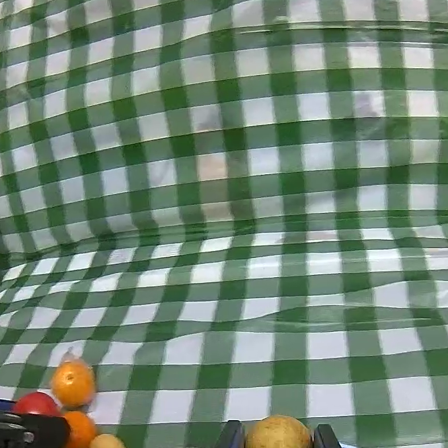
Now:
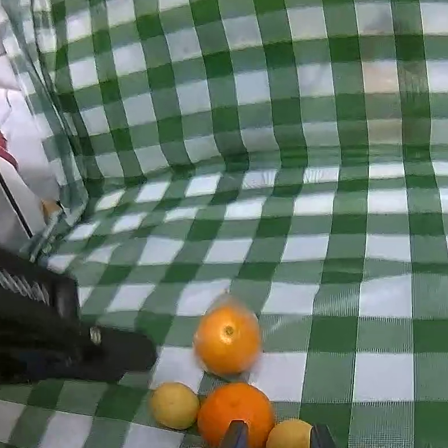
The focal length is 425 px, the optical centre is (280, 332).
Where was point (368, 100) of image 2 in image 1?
[201, 187]
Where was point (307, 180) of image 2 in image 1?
[154, 256]
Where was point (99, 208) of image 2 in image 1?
[6, 279]
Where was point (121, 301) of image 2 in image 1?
[13, 357]
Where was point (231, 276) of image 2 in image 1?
[86, 338]
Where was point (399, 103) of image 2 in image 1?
[226, 188]
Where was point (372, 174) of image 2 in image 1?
[204, 248]
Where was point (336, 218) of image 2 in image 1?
[167, 289]
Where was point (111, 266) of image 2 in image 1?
[9, 329]
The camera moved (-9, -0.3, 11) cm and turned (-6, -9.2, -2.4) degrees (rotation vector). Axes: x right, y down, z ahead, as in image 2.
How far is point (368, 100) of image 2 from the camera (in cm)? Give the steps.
Match in image 1: (201, 187)
Lens distortion: too large to triangulate
Depth ≈ 35.0 cm
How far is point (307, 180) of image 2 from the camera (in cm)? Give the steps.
Match in image 1: (154, 256)
Lens distortion: too large to triangulate
Depth ≈ 38.2 cm
